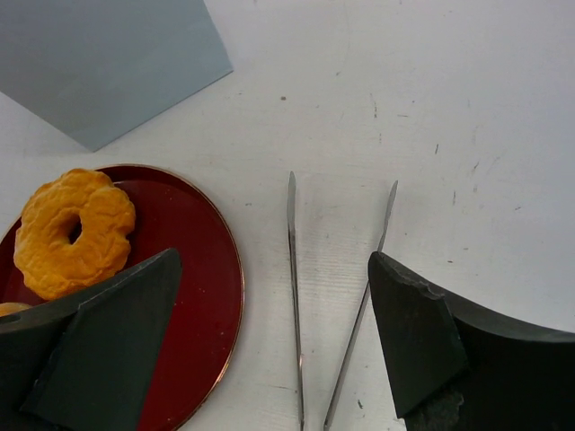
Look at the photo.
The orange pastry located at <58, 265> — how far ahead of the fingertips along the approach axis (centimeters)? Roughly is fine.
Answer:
11 centimeters
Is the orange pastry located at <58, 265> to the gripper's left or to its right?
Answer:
Left
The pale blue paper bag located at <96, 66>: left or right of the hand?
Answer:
Left
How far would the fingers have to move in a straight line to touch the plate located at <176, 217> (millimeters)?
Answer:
283 millimeters
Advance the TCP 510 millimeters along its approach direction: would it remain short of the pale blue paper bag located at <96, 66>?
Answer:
No
